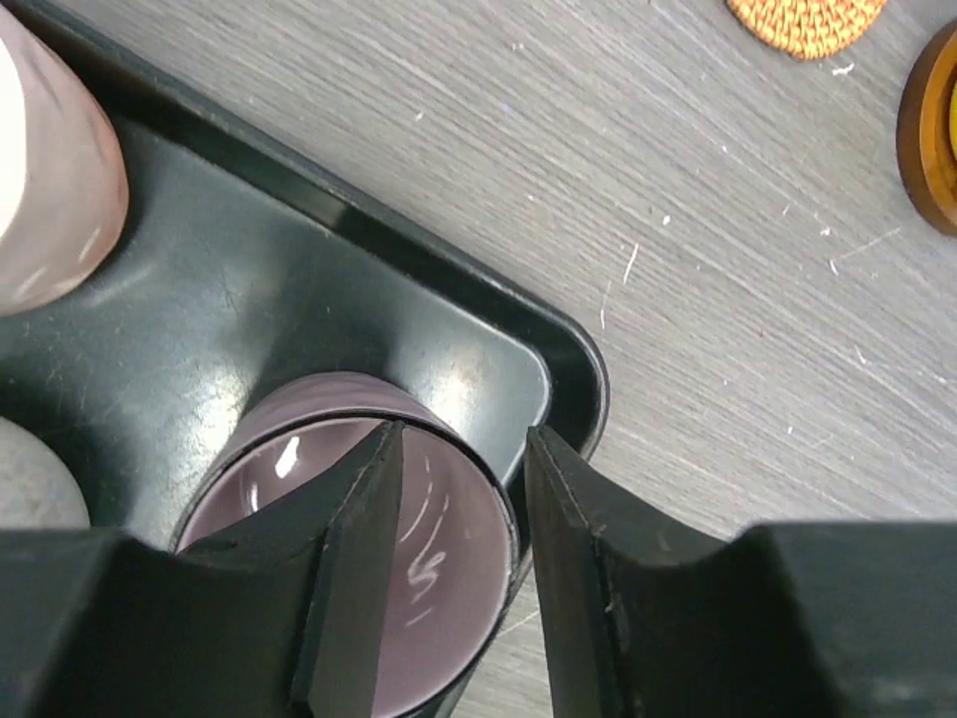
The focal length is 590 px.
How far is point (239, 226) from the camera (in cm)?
20.7
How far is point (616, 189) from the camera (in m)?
0.24
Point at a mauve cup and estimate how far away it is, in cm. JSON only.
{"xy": [456, 545], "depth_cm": 17.1}
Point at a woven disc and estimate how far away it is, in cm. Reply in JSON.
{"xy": [805, 29], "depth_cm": 25.0}
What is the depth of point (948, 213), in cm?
27.9
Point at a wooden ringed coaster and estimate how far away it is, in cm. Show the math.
Position in the image: (924, 141)
Edges: (927, 45), (927, 220)
Size in pixels = 220 − 45 = 175 px
Physical size ≈ 8.0 cm
Distance from the camera = focal length × physical size / size in pixels = 590 × 8.0 / 175 = 27.0 cm
